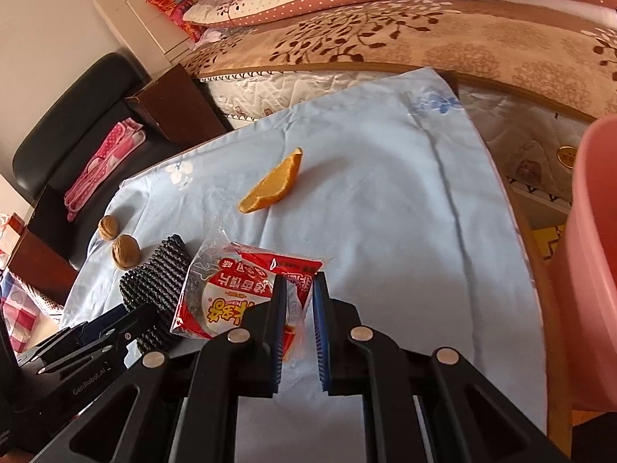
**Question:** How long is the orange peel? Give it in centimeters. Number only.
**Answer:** 6.2

